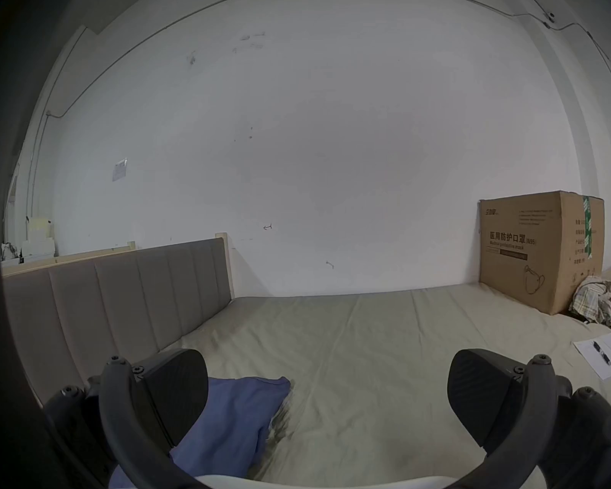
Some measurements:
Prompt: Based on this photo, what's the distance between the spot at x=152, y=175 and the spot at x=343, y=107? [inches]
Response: 55.0

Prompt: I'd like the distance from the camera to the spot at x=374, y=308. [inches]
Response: 35.4

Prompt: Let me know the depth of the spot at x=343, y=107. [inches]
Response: 41.7

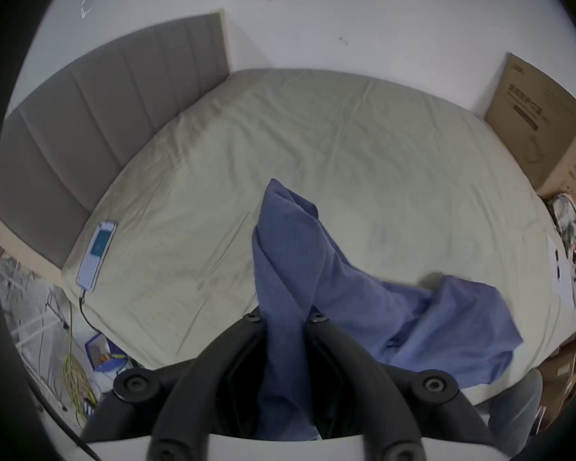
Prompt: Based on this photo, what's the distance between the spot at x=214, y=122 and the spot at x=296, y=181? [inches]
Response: 14.5

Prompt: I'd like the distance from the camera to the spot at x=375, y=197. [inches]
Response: 13.1

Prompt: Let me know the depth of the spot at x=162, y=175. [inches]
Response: 15.7

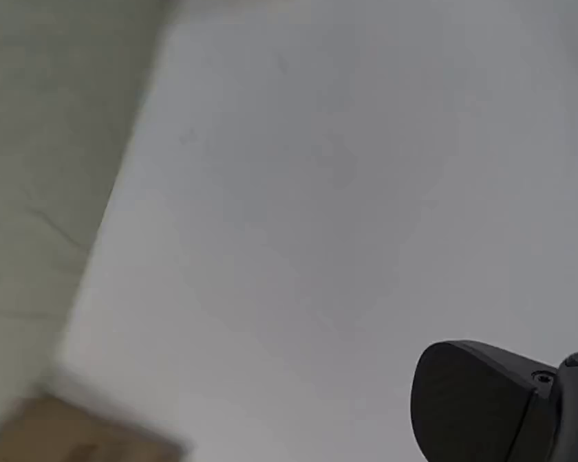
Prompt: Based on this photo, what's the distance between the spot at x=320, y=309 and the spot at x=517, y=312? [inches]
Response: 32.8

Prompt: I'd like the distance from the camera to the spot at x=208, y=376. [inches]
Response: 44.2

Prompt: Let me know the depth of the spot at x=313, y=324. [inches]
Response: 47.8

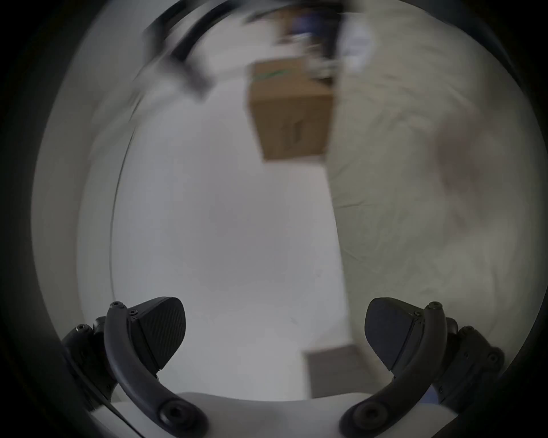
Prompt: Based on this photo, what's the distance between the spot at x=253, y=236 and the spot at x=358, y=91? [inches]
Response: 42.3

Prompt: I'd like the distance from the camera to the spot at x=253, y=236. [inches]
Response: 46.9

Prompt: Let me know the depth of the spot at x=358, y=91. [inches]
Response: 14.3

